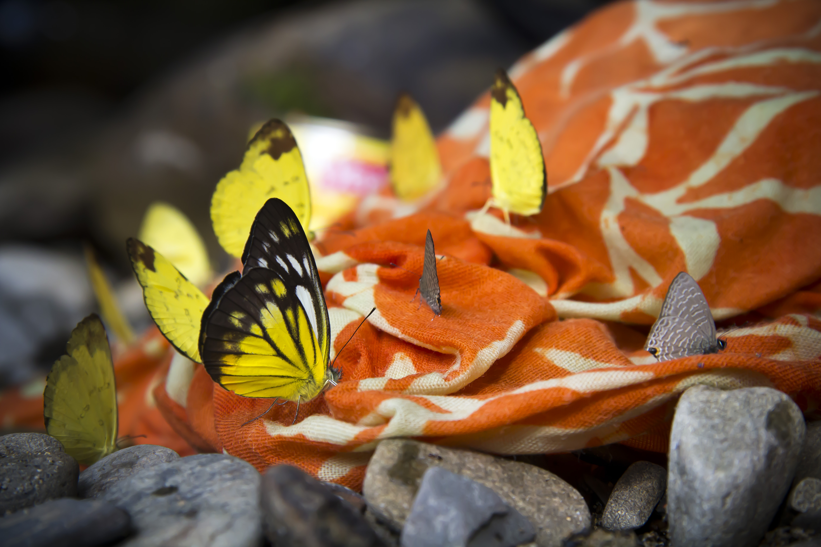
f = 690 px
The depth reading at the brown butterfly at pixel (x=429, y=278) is 13.1cm.
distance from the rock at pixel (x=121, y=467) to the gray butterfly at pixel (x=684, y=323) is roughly 10.9cm
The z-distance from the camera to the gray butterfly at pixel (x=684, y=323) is 12.9cm.
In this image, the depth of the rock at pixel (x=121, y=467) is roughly 13.1cm.
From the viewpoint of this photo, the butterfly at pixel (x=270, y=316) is 11.8cm away.
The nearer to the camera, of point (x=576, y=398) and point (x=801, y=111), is point (x=576, y=398).
